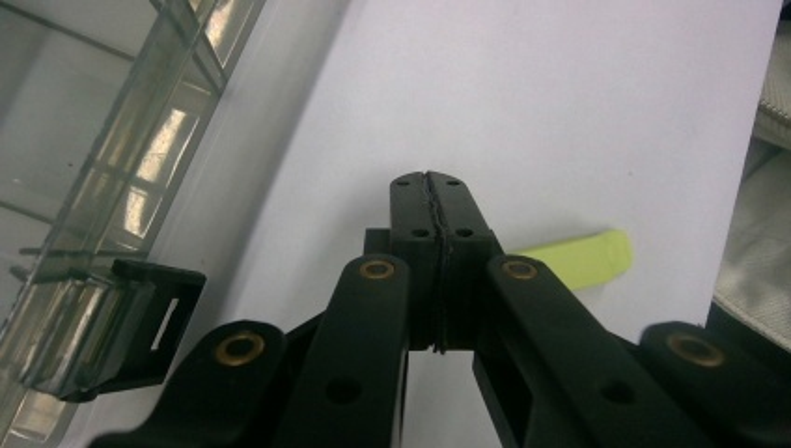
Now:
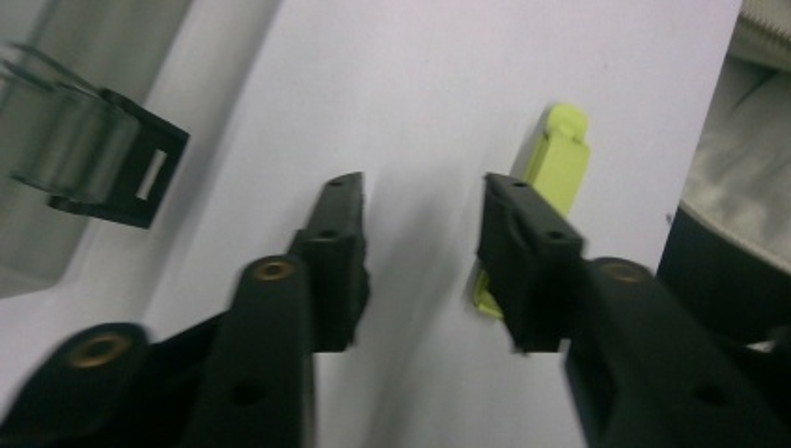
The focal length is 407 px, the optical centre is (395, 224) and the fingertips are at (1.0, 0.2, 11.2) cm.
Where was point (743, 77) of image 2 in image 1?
[754, 154]
